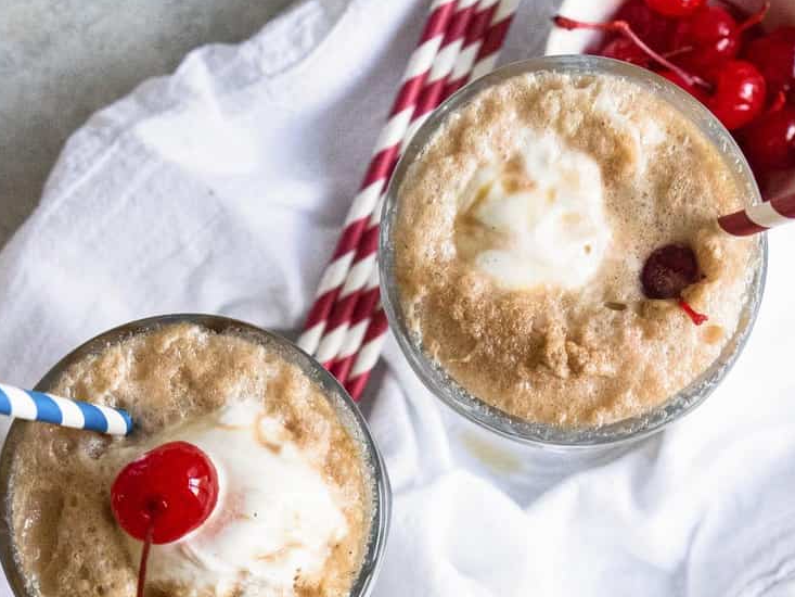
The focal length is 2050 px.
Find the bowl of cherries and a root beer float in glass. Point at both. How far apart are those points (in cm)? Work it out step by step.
Bowl of cherries: at (732, 37), depth: about 56.5 cm
Root beer float in glass: at (568, 254), depth: about 52.7 cm
Difference across the image: about 8.1 cm
Depth difference = 56.5 - 52.7 = 3.8 cm
Total distance = sqrt(difference across the image^2 + depth difference^2) = sqrt(8.1^2 + 3.8^2) = 8.9 cm
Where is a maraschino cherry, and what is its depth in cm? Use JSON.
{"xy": [161, 512], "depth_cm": 49.0}
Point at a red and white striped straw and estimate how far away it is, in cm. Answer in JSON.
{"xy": [486, 59], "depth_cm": 58.8}
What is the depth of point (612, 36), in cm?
57.3
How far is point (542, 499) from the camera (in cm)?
58.8
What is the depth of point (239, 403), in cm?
52.1
